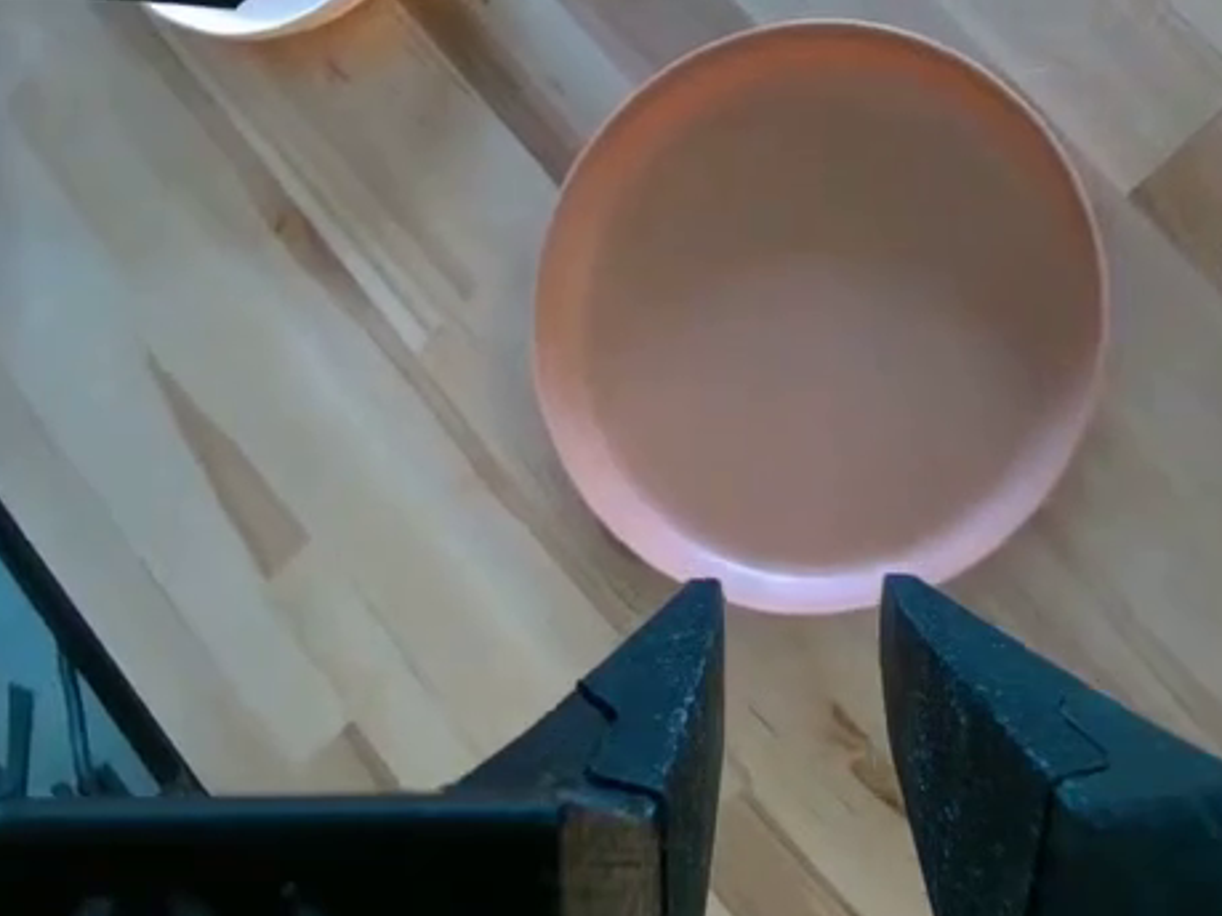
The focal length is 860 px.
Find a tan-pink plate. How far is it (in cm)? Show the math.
Position in the image: (826, 304)
Edges: (536, 318), (1108, 318)
Size in the image = 1108 - 536 = 572 px
Actual size ≈ 18.8 cm
Distance from the camera = focal length · actual size / size in the image = 860 · 18.8 / 572 = 28.3 cm
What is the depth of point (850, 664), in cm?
30.1
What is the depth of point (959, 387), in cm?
28.0
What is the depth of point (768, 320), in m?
0.297
